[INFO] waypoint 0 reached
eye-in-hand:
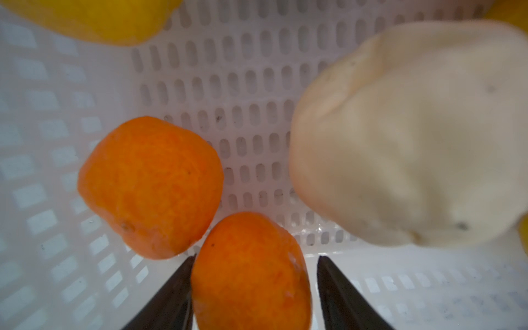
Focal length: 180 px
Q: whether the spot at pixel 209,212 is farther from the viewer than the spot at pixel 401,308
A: no
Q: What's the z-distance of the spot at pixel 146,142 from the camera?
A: 2.7 inches
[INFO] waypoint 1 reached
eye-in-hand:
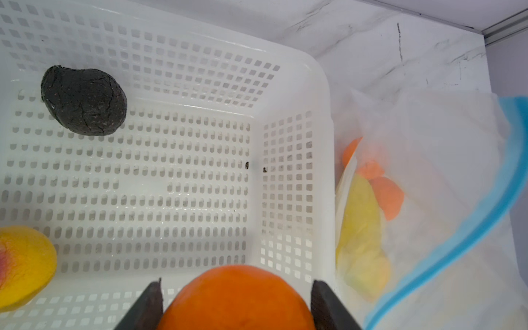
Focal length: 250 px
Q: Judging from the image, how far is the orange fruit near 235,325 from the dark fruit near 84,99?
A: 9.0 inches
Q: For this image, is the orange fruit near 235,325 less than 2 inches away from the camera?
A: no
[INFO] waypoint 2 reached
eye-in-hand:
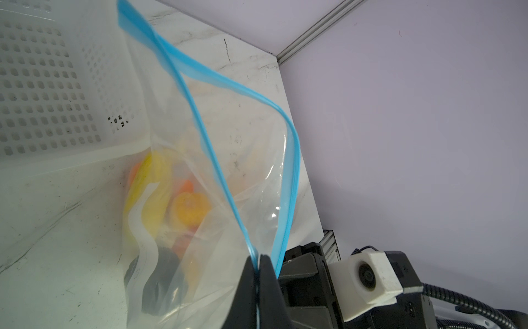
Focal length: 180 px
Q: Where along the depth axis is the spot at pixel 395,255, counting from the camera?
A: 6.3 inches
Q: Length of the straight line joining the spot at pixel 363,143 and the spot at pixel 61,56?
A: 30.3 inches
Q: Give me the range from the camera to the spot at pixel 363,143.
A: 25.7 inches
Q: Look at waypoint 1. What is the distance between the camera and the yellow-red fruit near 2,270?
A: 6.5 inches
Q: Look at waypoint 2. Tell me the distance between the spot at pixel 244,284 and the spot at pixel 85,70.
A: 15.2 inches
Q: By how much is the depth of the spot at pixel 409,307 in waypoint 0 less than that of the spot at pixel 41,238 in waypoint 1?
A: 3.6 inches
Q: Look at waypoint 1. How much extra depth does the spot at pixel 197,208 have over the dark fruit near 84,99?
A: 3.4 inches
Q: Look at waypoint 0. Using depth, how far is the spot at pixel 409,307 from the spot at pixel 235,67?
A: 6.4 inches
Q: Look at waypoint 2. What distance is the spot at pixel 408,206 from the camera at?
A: 23.4 inches
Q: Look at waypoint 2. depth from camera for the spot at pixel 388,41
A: 22.7 inches
